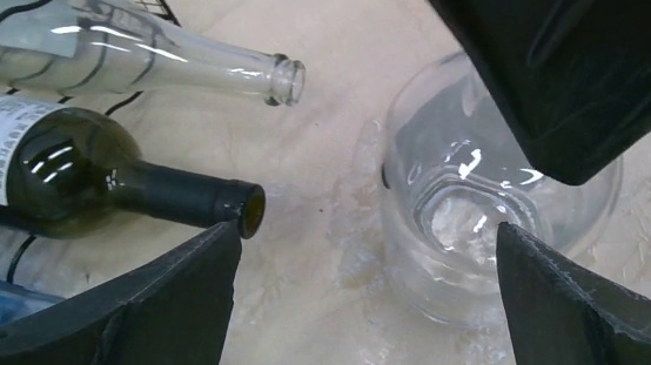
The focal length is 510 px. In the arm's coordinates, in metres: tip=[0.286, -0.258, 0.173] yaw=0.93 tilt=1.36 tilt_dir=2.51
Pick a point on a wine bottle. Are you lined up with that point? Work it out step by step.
Wine bottle: pixel (42, 169)
Spot straight below the gripper: (393, 333)
Error right in the picture: about -0.175 m
Error up in the picture: about 0.066 m
Picture right, in the arm's axes = (cos(yaw), sin(yaw)) = (cos(0.93), sin(0.93)) = (0.598, 0.802)
Picture up, in the arm's axes = (-sin(yaw), cos(yaw)) = (-0.802, 0.598)
Move = error right * picture right + error up * picture up = -0.175 * (0.598, 0.802) + 0.066 * (-0.802, 0.598) = (-0.158, -0.101) m
Goal = tip + move = (0.286, -0.258) + (-0.158, -0.101) = (0.128, -0.359) m
Distance to move = sqrt((-0.158)^2 + (-0.101)^2) = 0.188 m
Lined up (within 0.02 m)? 0.188 >= 0.02, so no
